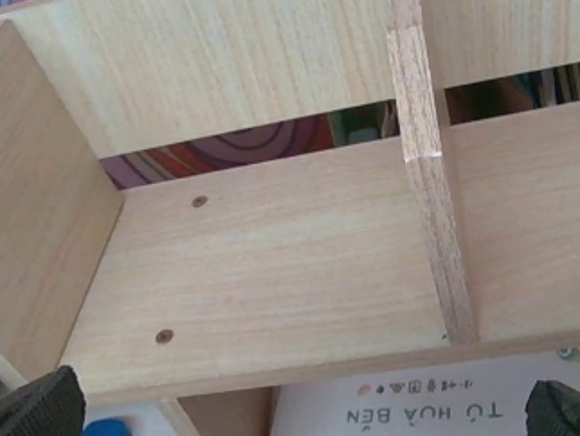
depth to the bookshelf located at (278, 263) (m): 0.329
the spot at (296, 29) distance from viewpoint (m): 0.336
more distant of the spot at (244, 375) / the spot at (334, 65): spot at (334, 65)
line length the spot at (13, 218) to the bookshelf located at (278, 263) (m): 0.118
